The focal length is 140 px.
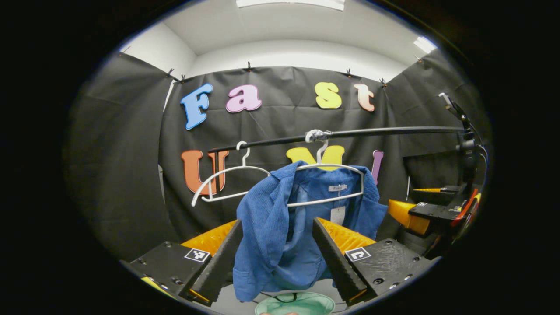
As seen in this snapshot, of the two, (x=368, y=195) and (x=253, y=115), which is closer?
(x=368, y=195)

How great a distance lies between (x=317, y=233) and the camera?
0.394 feet

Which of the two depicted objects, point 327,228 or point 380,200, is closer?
point 327,228

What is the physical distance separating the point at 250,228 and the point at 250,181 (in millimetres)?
479

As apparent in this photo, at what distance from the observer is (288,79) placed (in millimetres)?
776

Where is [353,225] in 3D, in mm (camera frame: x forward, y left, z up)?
(294, -195, -197)

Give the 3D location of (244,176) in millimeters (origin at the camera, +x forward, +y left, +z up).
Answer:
(711, 183, -99)

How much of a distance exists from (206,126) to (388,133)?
2.726ft

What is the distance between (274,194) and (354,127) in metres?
0.73

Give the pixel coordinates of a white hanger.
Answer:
[320, 164]

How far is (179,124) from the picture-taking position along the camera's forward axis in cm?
69.1

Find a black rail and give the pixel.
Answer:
(376, 131)

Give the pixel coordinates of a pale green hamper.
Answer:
(297,304)

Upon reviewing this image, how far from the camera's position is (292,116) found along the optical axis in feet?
2.48

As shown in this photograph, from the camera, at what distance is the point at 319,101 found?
2.509 ft

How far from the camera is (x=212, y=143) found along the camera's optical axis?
2.346 ft

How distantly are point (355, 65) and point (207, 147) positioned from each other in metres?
1.53

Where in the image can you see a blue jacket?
(273, 227)

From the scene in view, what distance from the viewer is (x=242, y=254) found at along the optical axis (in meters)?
0.21

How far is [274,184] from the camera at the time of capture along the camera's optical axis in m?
0.27

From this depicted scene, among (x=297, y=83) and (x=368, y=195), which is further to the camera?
(x=297, y=83)
